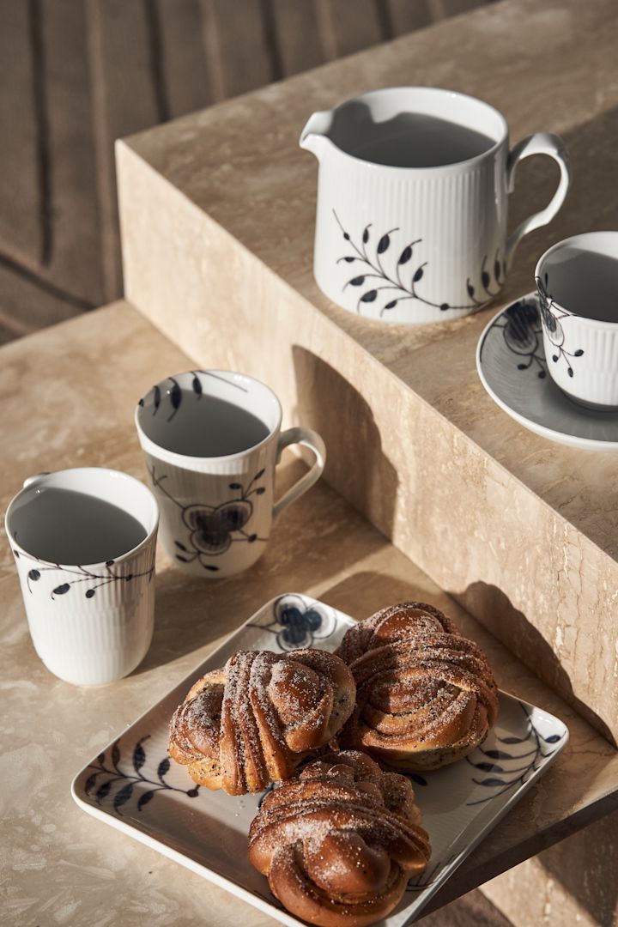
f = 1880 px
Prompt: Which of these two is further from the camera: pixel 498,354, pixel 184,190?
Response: pixel 184,190

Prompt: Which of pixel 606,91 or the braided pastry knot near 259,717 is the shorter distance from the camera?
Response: the braided pastry knot near 259,717

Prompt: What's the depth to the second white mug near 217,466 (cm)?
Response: 98.6 cm

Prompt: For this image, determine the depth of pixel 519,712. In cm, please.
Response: 95.6 cm

